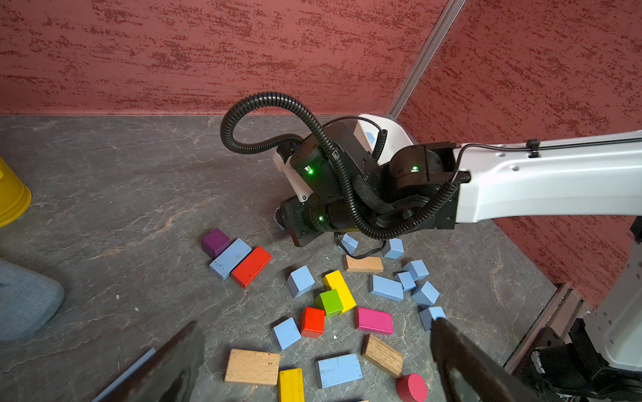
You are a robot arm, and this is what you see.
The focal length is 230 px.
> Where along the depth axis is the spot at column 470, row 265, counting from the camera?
549 mm.
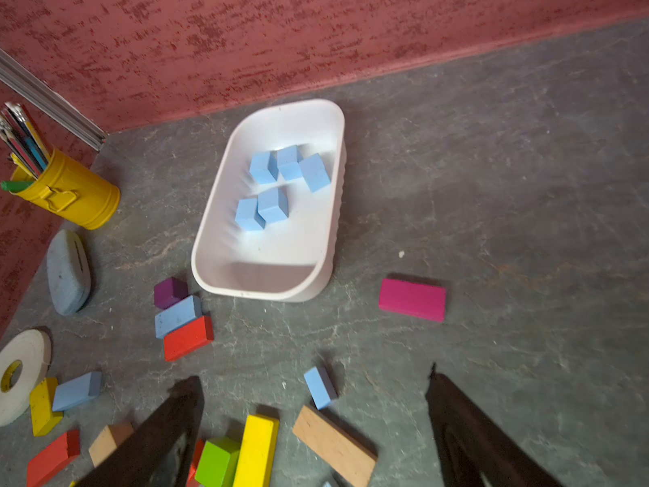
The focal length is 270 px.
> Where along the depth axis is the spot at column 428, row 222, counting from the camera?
314 mm.
